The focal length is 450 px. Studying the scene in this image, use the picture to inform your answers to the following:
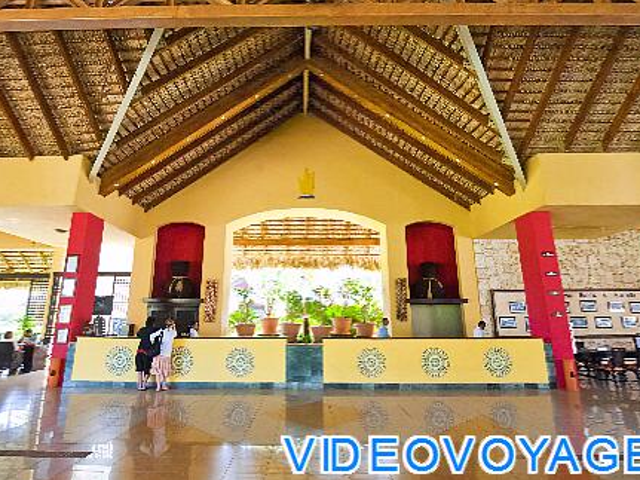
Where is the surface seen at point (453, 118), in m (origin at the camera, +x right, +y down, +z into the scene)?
(2.83, -2.60, 9.54)

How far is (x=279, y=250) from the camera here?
1484 centimetres

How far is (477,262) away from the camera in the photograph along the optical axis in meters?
12.9

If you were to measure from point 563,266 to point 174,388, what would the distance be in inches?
423

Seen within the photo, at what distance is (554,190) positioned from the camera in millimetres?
8929

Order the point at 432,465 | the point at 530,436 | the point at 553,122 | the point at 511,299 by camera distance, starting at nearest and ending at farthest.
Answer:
the point at 432,465
the point at 530,436
the point at 553,122
the point at 511,299

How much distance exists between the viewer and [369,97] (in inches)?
391

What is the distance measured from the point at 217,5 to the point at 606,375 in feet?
37.7

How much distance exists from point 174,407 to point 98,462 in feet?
9.07

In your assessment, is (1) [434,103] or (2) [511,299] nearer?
(1) [434,103]

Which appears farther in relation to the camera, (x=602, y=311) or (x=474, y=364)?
(x=602, y=311)

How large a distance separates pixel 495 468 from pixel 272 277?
1273cm

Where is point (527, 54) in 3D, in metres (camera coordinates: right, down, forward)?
(3.40, -3.06, 7.37)

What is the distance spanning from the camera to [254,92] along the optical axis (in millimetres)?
10075

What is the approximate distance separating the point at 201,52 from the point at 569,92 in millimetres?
6915

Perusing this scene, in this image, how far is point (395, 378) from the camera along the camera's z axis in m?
8.83

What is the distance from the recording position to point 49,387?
28.1 ft

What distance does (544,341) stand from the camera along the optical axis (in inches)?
361

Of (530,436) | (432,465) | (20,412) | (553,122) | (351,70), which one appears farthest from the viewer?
(351,70)

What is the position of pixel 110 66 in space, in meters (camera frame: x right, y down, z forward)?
(-3.63, -3.02, 7.50)

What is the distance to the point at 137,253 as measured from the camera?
12.4m

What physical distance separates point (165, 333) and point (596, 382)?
9277 millimetres

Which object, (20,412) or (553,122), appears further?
(553,122)
